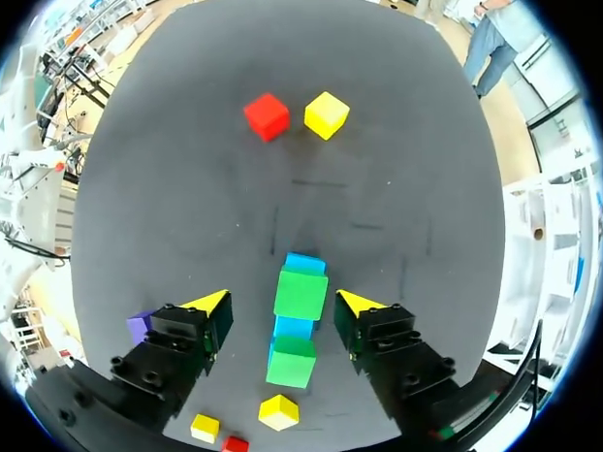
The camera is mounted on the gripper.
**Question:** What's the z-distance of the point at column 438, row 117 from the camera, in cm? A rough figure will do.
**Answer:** 20 centimetres.

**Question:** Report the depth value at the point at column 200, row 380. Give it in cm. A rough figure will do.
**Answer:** 16 centimetres.

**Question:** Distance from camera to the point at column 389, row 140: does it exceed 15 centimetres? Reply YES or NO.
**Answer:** YES.

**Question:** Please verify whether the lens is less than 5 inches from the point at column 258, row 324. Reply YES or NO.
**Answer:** NO.

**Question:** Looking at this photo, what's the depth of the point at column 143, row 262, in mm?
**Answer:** 172 millimetres.

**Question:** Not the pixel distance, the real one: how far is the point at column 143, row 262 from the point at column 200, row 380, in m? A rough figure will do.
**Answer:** 0.15 metres.

